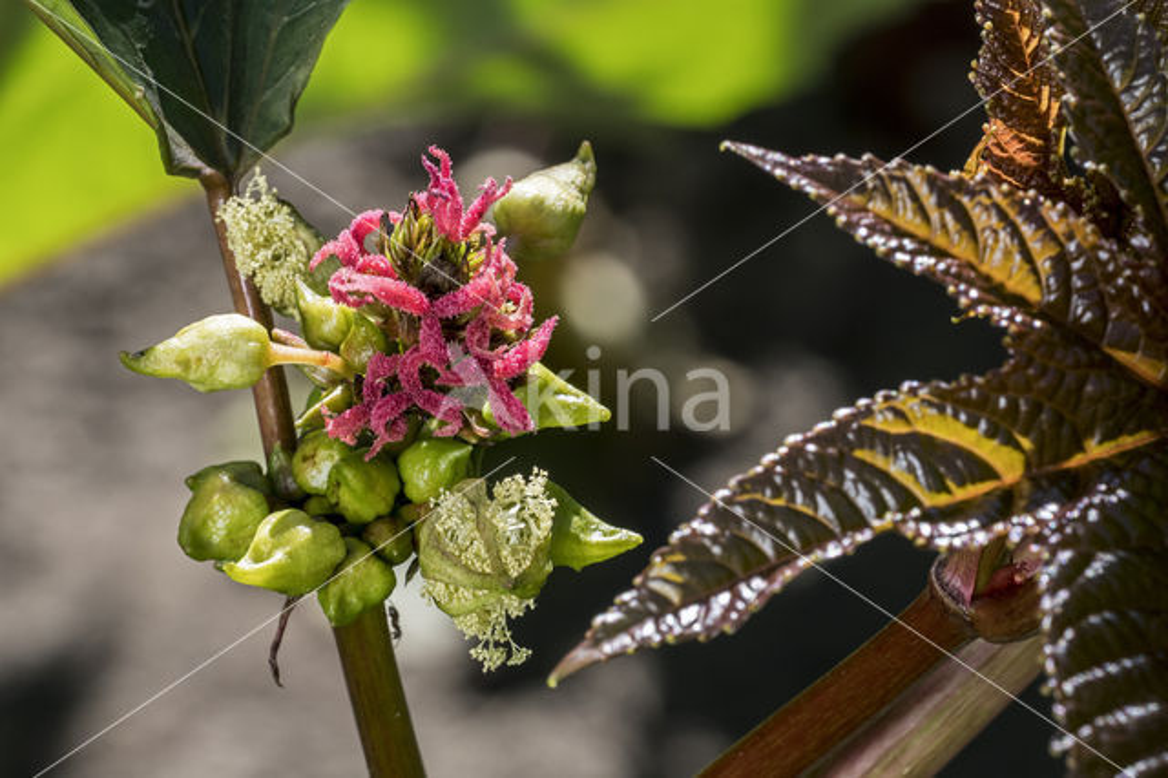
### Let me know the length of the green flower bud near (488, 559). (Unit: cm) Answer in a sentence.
That's around 1.9 cm.

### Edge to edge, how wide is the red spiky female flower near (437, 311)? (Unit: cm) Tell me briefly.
Somewhere near 2.2 cm.

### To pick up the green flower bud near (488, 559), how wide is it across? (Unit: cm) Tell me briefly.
Maybe 1.3 cm.

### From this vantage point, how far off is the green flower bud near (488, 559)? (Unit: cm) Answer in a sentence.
It's about 17.5 cm away.

